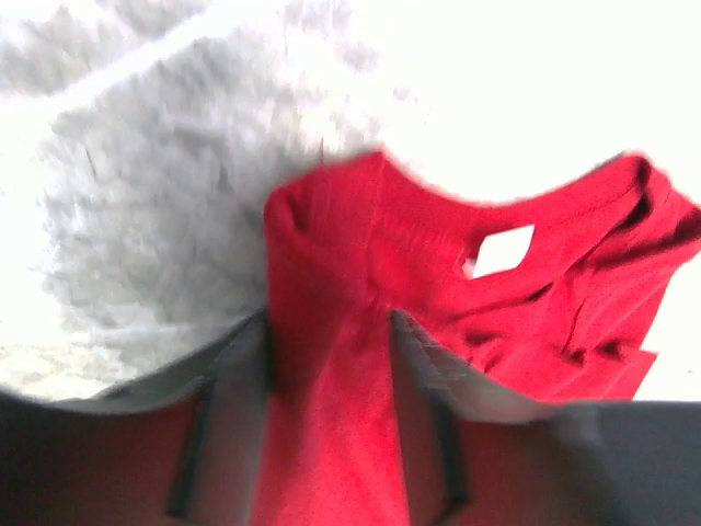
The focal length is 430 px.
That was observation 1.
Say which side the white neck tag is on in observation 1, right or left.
Right.
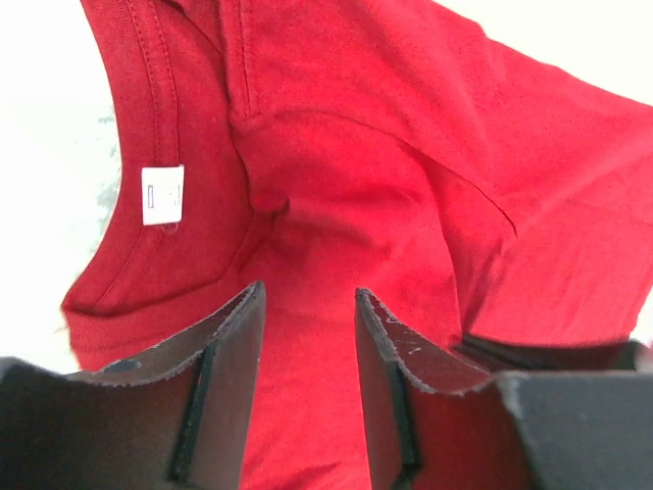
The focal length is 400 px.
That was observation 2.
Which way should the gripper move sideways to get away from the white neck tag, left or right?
Right.
